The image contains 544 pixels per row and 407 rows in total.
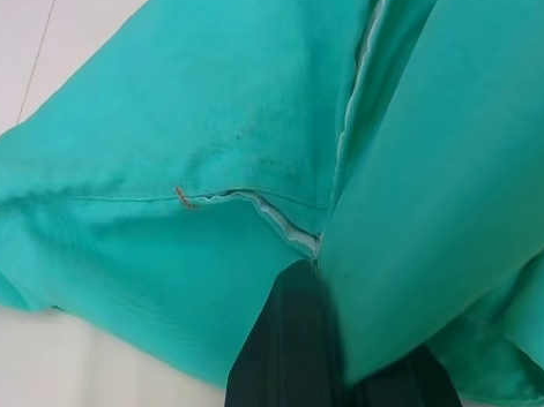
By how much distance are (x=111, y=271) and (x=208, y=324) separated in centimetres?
3.5

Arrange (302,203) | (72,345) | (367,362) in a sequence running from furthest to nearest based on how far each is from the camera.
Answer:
(72,345) > (302,203) > (367,362)

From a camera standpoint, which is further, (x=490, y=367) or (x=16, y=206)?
(x=16, y=206)

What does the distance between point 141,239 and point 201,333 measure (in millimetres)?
31

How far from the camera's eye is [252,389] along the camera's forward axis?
0.197ft

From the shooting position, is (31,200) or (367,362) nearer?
(367,362)

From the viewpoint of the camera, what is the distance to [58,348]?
0.459ft

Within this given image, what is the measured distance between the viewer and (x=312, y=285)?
0.075 metres

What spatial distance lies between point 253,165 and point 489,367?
0.062 m

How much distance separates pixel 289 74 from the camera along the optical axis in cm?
10.8

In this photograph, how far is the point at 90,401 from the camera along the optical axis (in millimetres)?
128

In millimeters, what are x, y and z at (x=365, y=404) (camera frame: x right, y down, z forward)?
(12, 27, 59)

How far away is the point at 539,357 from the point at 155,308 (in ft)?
0.286

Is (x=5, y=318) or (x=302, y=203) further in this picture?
(x=5, y=318)

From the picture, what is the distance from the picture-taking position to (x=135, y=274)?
122 millimetres

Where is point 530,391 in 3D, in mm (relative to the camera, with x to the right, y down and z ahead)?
(48, 35, 81)

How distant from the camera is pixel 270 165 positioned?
0.099 meters

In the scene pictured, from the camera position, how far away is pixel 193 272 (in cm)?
11.4

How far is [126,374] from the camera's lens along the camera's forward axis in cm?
12.4

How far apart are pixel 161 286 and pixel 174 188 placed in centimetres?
2.7

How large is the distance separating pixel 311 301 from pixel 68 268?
0.090 meters

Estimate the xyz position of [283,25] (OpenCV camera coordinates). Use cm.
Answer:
(0.3, -4.4, 11.6)

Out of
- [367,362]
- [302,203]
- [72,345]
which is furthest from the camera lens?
[72,345]
